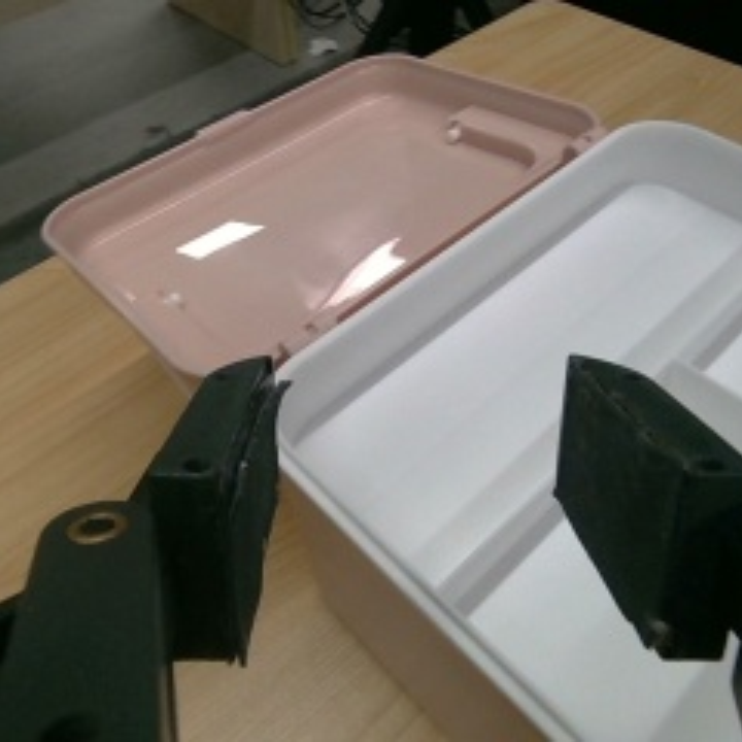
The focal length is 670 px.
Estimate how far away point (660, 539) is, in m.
0.073
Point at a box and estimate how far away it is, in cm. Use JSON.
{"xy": [236, 242], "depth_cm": 30.2}
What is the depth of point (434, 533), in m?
0.194
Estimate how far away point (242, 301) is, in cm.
27.7
